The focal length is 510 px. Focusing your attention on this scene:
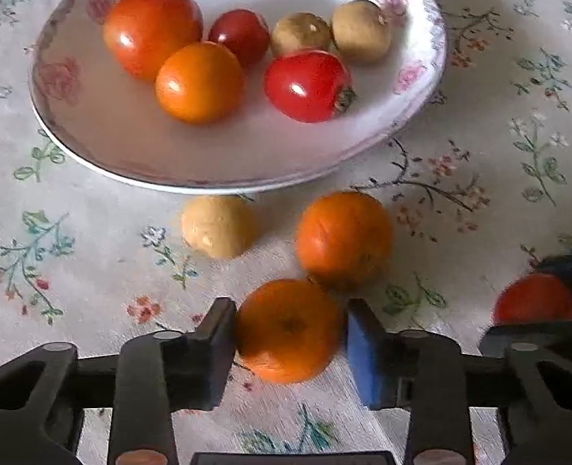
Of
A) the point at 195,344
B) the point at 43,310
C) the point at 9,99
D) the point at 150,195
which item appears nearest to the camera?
the point at 195,344

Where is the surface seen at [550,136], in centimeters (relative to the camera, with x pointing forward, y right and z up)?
(20.9, 12.2, 4.3)

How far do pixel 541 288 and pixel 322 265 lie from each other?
2.84 inches

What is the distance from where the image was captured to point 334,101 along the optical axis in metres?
0.187

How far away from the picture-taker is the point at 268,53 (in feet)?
0.723

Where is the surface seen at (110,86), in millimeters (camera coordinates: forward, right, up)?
(216, -81, 66)

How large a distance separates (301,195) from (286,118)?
35 mm

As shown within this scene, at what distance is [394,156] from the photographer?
0.672 feet

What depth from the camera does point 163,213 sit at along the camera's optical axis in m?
0.195

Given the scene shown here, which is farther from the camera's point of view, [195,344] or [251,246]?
[251,246]

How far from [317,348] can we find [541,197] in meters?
0.122

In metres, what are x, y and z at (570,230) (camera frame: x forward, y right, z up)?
(0.186, 0.117, -0.001)

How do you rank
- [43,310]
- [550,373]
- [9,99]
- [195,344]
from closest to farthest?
1. [550,373]
2. [195,344]
3. [43,310]
4. [9,99]

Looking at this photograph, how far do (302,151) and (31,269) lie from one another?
11.8 centimetres

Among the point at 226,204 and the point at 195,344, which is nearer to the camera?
the point at 195,344

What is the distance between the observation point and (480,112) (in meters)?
0.217

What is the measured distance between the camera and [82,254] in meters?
0.186

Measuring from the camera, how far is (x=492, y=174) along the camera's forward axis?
20.1 cm

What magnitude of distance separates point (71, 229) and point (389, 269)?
0.410ft

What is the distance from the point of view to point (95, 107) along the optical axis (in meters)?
0.204

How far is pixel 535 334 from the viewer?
0.431ft

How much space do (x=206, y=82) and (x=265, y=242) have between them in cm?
6.6

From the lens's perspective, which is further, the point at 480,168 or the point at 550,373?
the point at 480,168
